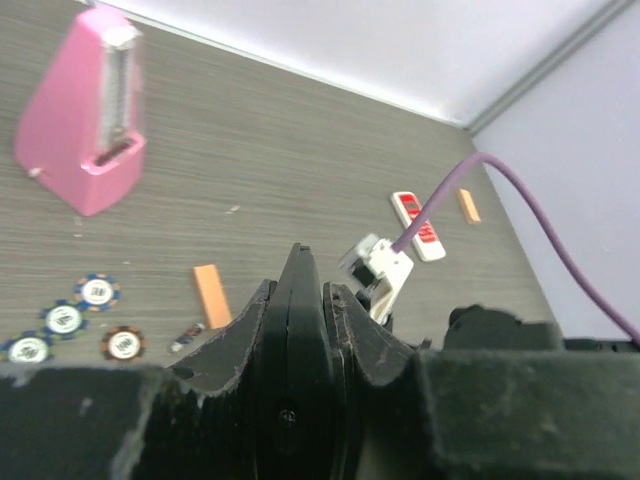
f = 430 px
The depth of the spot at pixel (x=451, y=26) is 0.84 meters.
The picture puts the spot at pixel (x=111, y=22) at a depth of 0.35 meters.
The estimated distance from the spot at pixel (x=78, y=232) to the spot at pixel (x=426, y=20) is 0.71 meters.
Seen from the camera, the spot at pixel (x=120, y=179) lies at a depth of 0.47 meters.
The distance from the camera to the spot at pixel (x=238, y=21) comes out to 0.73 meters.
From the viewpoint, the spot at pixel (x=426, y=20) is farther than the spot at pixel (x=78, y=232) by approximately 0.36 meters.
